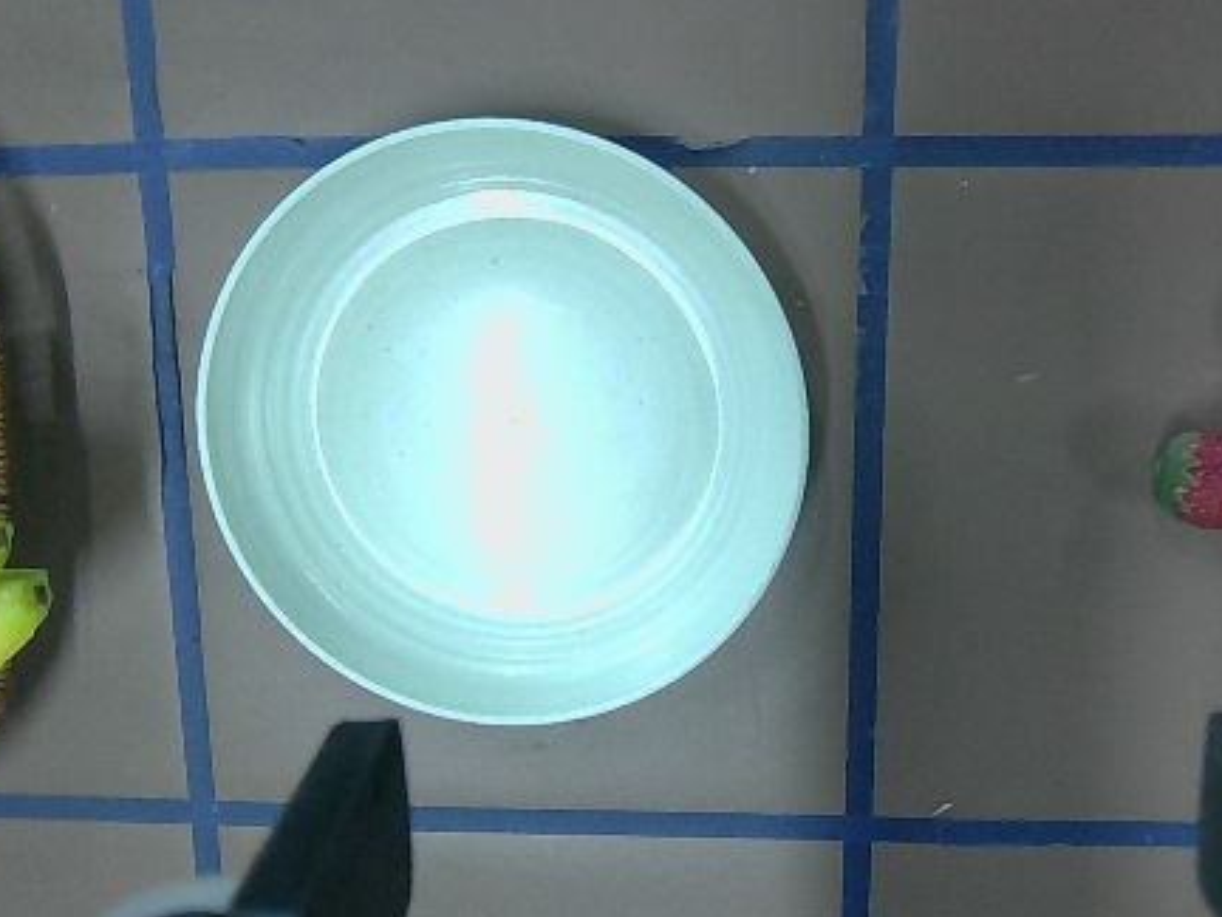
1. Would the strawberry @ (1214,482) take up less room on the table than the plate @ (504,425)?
yes
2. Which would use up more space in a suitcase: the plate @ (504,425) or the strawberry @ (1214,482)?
the plate
